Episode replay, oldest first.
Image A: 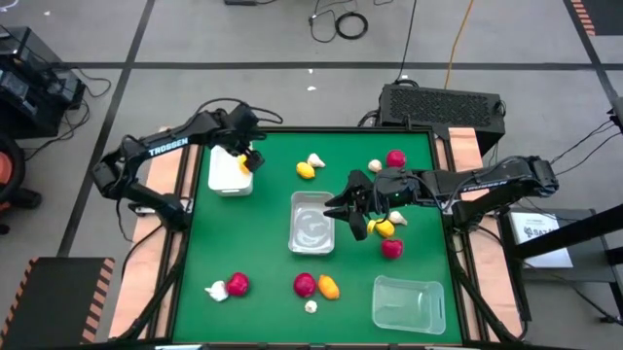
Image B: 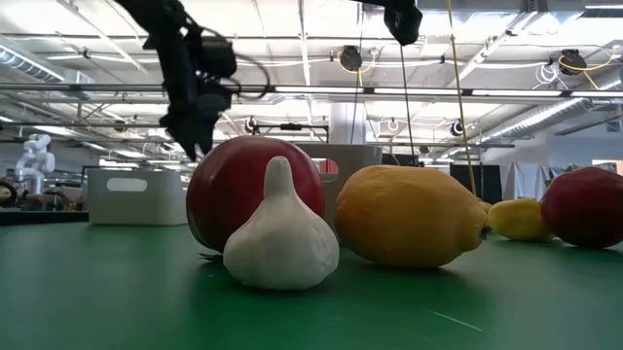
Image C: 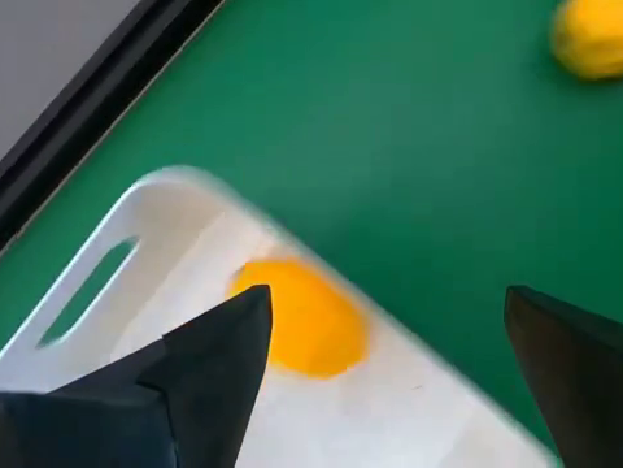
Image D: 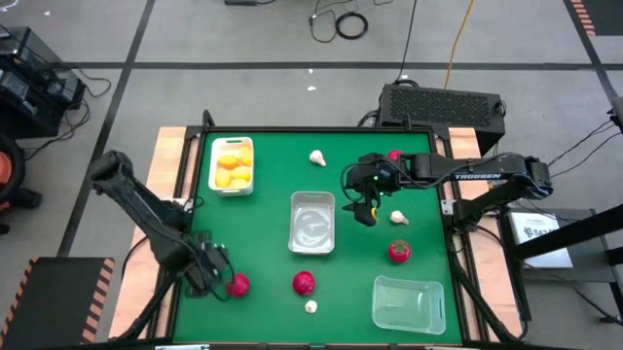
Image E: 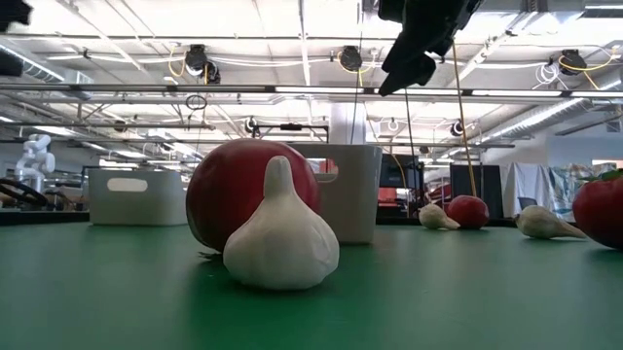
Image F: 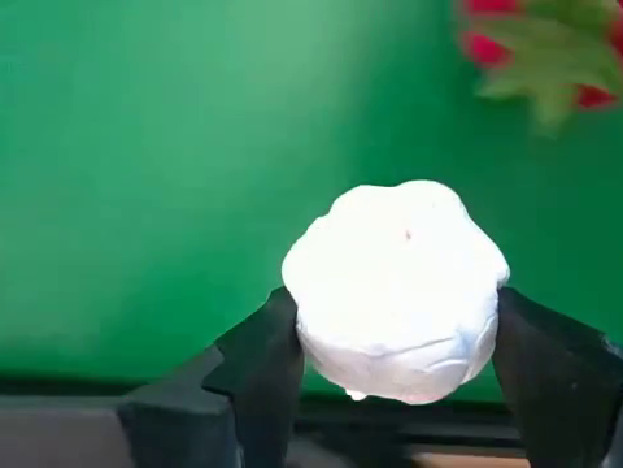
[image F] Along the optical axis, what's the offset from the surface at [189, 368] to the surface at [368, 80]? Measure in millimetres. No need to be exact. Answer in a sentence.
The surface at [368, 80] is farther from the camera than the surface at [189, 368] by 95 millimetres.

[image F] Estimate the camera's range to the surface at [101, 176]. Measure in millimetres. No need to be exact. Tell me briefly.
The depth of the surface at [101, 176] is 192 millimetres.

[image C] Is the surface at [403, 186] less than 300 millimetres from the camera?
yes

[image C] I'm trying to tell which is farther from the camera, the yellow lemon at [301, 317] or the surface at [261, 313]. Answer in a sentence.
From the camera's viewpoint, the farther of the yellow lemon at [301, 317] and the surface at [261, 313] is the yellow lemon at [301, 317].

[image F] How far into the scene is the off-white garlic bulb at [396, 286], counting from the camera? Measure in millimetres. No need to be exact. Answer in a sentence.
Seen from the camera, the off-white garlic bulb at [396, 286] lies at a depth of 88 millimetres.

